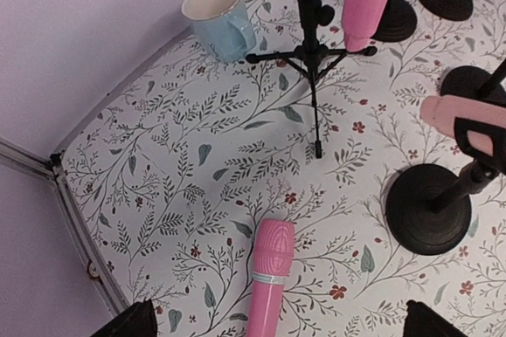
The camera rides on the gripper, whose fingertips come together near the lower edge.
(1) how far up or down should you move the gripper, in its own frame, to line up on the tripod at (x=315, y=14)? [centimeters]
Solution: Up by 11 centimeters
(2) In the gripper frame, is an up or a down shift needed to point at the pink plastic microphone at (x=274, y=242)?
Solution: Down
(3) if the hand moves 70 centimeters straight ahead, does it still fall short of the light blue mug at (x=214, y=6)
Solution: Nope
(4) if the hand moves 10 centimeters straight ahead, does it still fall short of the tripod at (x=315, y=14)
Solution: Yep
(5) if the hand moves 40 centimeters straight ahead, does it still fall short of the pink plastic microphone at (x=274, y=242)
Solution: Nope
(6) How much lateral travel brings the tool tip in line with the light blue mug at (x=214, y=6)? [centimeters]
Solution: Left by 9 centimeters
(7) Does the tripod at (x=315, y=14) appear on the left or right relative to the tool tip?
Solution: Right
